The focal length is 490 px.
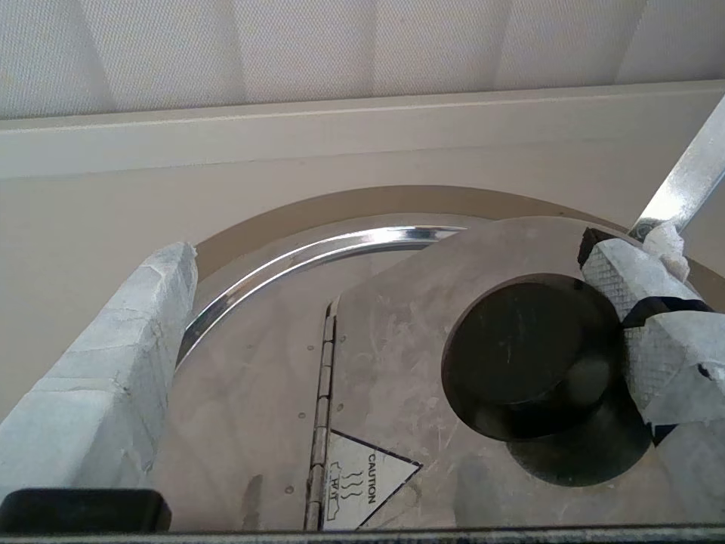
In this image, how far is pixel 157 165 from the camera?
27.5 centimetres

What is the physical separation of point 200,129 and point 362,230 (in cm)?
12.1

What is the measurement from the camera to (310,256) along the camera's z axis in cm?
21.1

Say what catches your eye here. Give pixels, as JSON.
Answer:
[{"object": "black knob", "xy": [525, 355]}]

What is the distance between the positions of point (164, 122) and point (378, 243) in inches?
5.61

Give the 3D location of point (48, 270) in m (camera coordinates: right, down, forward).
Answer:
(-0.142, -0.001, 0.214)

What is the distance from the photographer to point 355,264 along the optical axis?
0.21 meters

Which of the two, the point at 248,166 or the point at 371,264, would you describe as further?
the point at 248,166

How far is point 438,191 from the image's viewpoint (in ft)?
0.79

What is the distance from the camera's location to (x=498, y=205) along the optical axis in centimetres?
23.8

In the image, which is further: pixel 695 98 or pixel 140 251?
pixel 695 98

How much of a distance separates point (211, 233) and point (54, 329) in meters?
0.08

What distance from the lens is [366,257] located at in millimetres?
222

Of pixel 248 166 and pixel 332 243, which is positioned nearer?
pixel 332 243

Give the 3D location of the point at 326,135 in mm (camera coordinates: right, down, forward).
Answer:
(-21, -78, 279)

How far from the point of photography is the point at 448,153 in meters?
0.29

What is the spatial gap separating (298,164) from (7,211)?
15.4 cm

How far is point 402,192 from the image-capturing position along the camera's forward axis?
0.24m
